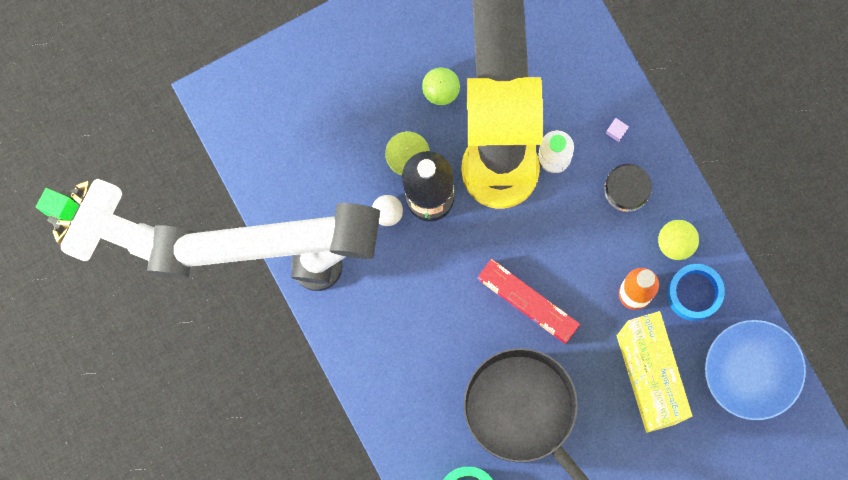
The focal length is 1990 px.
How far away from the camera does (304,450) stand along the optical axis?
4.380 metres

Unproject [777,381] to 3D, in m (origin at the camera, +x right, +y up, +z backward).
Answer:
(0.639, -0.256, -3.592)

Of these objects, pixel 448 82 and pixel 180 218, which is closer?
pixel 448 82

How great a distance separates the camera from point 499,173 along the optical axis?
3467 mm

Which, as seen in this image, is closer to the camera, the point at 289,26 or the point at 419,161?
the point at 419,161

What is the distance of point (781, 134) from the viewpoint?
4454mm

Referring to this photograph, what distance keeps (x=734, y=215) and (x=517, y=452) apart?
1.084 meters

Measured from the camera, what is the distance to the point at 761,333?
358.5 centimetres

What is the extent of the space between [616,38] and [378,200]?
1.774 feet

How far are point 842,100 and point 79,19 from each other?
68.35 inches

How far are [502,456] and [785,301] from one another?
3.531 feet

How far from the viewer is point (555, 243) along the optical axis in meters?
3.645

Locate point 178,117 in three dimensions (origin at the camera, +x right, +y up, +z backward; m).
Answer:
(-0.555, 0.277, -4.492)

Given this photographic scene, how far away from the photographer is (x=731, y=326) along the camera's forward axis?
11.662 ft

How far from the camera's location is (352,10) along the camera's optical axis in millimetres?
3716

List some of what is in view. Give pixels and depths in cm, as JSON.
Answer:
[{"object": "bottle", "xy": [556, 151], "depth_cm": 353.5}]

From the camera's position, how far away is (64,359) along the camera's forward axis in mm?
4421
